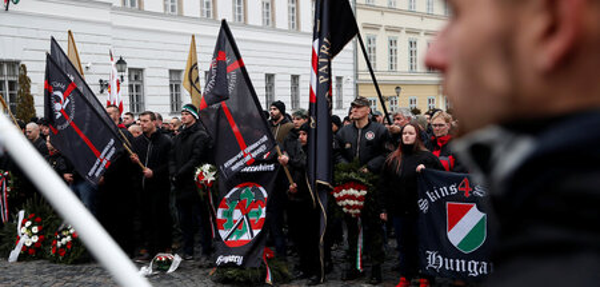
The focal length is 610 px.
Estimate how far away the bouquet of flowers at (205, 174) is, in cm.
800.0
